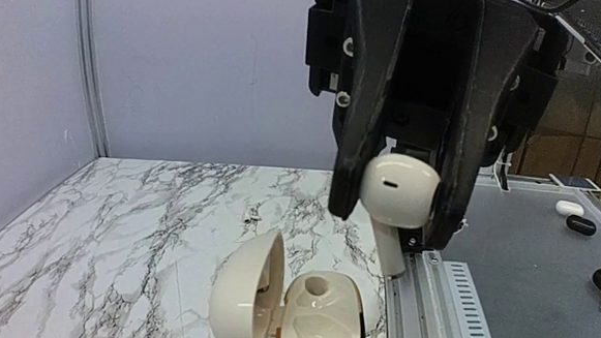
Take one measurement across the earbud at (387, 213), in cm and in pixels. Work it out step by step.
Actual span ≈ 1.4 cm
Opposite edges: (364, 207), (425, 223)
Span in the image = √((425 − 364)² + (223 − 207)²) = 63 px
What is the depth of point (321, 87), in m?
0.16
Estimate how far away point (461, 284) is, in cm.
43.7
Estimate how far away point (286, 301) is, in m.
0.09
